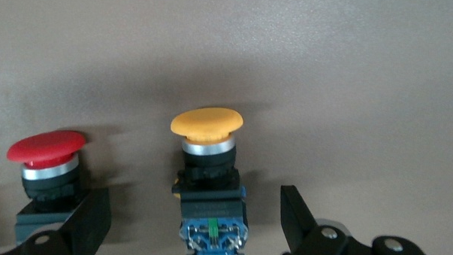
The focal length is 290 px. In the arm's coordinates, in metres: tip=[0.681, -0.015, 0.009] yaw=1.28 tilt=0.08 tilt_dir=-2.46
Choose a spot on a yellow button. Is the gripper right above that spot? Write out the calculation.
Yellow button: at (206, 165)
Spot straight below the gripper: (195, 192)
Gap right in the picture ≈ 0.007 m
Gap up in the picture ≈ 0.017 m
Picture right, in the arm's axes = (cos(yaw), sin(yaw)) = (cos(1.28), sin(1.28)) = (0.287, 0.958)
Picture up, in the arm's axes = (-sin(yaw), cos(yaw)) = (-0.958, 0.287)
Move = gap right * picture right + gap up * picture up = 0.007 * (0.287, 0.958) + 0.017 * (-0.958, 0.287) = (-0.014, 0.012) m
Goal = tip + move = (0.681, -0.015) + (-0.014, 0.012) = (0.667, -0.003) m
Distance to move = sqrt((-0.014)^2 + 0.012^2) = 0.018 m
Lined up (within 0.02 m)? 0.018 < 0.02, so yes
